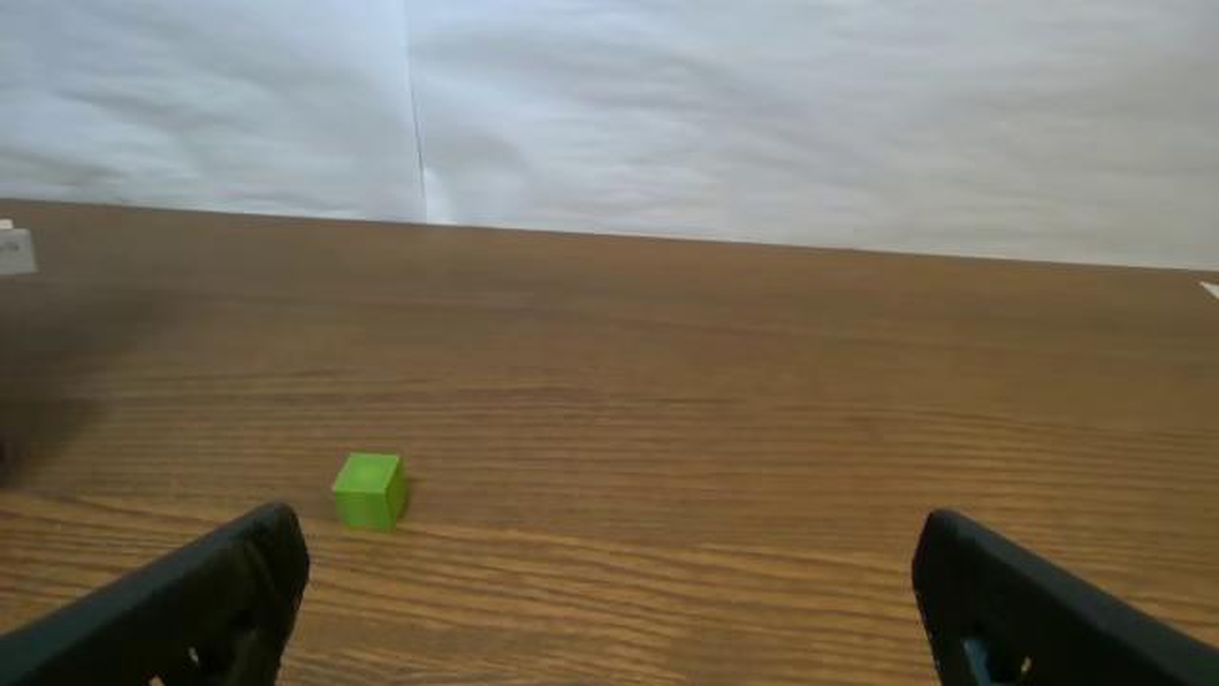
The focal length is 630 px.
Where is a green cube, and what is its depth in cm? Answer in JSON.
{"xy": [370, 484], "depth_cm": 30.5}
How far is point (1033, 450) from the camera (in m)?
0.384
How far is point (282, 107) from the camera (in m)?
0.602
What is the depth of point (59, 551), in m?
0.295
